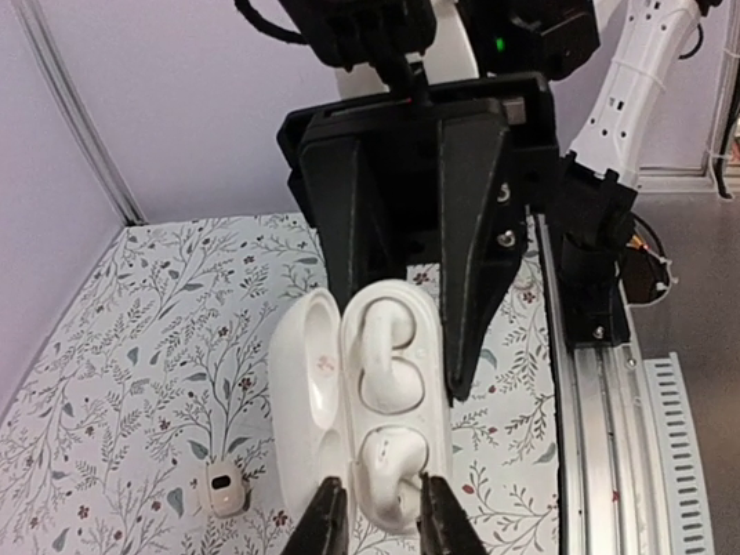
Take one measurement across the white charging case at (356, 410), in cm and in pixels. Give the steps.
Physical size: about 4.0 cm
Opposite edges: (273, 419), (446, 402)
Size in the image = sqrt((446 - 273)^2 + (419 - 402)^2) = 174 px
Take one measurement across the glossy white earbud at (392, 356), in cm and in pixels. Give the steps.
Physical size: about 2.7 cm
Opposite edges: (392, 300), (392, 414)
Size in the image = 414 - 300 = 114 px
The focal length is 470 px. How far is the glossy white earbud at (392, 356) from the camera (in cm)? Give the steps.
Depth = focal length * physical size / size in the image = 470 * 2.7 / 114 = 11.1 cm
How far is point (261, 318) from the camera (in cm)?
55.8
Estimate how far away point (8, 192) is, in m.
0.562
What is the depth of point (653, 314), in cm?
45.1
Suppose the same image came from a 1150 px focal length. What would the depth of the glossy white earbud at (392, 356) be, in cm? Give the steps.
Depth = focal length * physical size / size in the image = 1150 * 2.7 / 114 = 27.2 cm
